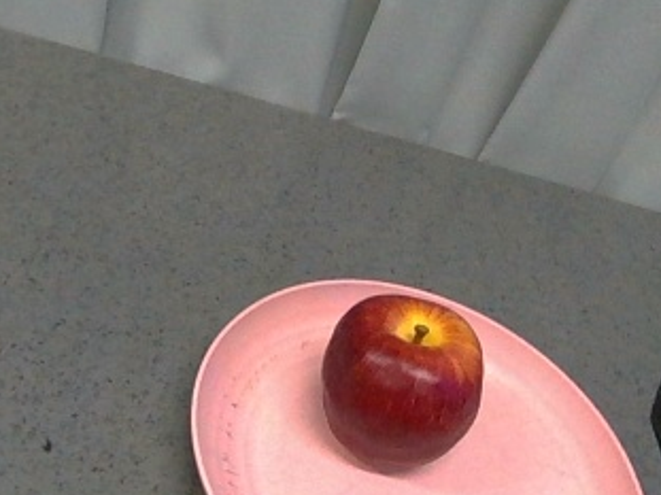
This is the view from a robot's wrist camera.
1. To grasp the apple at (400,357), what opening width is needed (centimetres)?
7.1 centimetres.
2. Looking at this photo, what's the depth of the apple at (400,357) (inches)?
15.0 inches.
